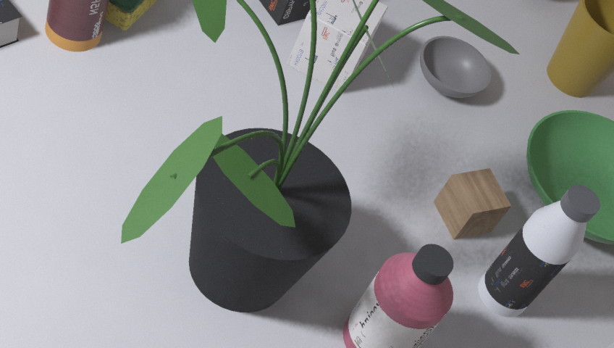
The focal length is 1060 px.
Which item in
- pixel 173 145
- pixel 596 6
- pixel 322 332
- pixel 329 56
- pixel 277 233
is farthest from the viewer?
pixel 596 6

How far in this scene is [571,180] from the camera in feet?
3.66

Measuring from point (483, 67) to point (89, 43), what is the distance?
1.394 feet

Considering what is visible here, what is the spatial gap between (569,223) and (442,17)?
27.1 centimetres

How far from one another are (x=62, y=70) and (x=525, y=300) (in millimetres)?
482

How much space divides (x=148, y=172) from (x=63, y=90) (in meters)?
0.12

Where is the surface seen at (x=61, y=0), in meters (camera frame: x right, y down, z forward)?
(-0.226, -0.160, 0.973)

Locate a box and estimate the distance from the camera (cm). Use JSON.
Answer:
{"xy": [334, 38], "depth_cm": 104.9}

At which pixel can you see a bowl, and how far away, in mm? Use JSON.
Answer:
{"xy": [454, 67], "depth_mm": 1167}

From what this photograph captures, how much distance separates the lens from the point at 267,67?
1.09 metres

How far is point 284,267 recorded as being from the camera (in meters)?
0.82

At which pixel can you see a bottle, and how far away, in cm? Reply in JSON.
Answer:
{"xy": [402, 301], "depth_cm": 83.5}

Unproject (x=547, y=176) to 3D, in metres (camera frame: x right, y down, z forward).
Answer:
(0.253, 0.003, 1.107)

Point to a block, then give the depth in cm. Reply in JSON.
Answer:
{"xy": [471, 203], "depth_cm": 99.5}

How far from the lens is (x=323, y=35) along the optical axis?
1.05 meters

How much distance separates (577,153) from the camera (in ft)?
3.72

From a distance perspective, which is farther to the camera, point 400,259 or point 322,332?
point 322,332

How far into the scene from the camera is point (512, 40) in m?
1.23

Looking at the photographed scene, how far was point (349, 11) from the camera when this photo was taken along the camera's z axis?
1.06 meters

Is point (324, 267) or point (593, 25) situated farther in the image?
point (593, 25)

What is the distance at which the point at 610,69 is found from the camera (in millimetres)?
1162
